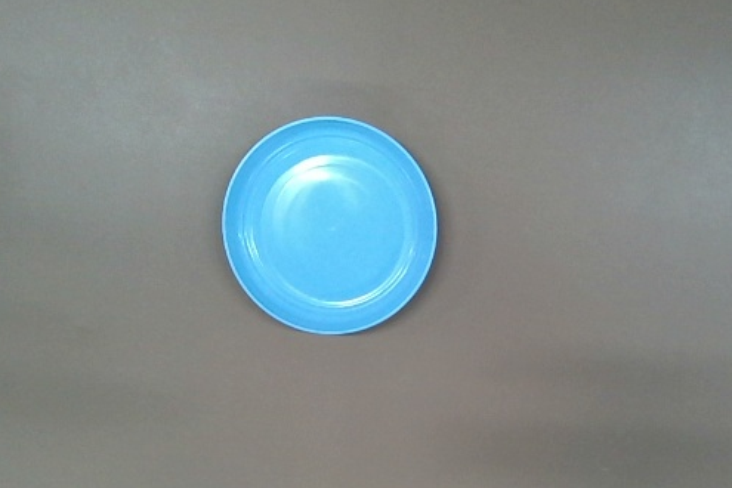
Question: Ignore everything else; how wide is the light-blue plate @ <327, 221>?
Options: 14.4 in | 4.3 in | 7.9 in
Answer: 7.9 in

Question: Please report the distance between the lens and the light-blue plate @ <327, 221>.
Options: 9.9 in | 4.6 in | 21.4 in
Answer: 21.4 in

